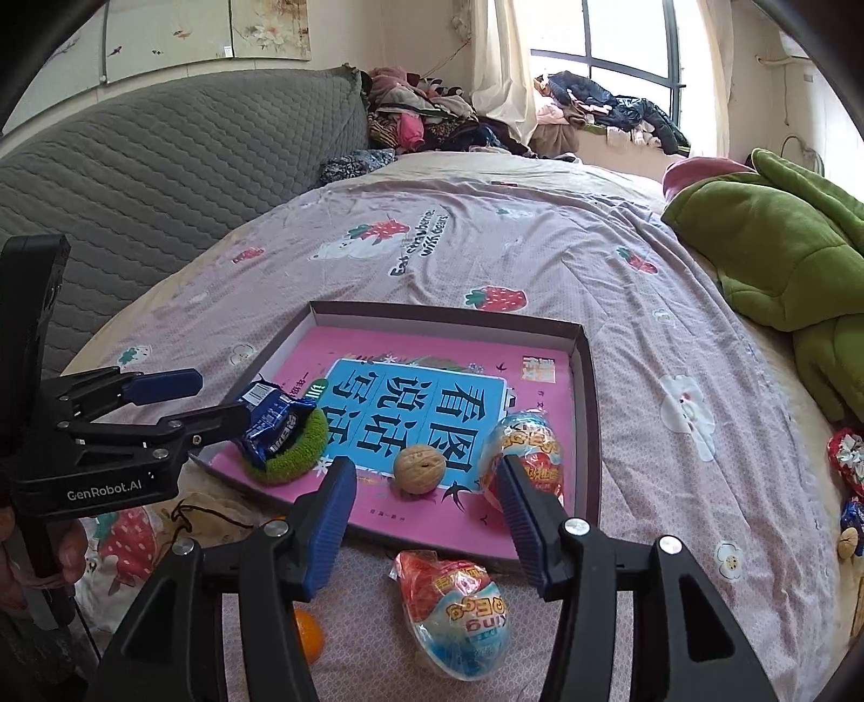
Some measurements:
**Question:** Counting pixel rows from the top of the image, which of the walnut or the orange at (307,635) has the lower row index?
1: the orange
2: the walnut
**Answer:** 2: the walnut

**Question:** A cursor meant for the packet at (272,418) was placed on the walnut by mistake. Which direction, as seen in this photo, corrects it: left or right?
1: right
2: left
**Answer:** 2: left

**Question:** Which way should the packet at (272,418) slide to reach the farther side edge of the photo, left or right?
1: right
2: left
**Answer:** 1: right

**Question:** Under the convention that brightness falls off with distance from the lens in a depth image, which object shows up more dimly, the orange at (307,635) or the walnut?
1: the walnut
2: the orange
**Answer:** 1: the walnut

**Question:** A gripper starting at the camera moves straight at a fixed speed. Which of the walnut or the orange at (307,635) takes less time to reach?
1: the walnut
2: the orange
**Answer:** 2: the orange

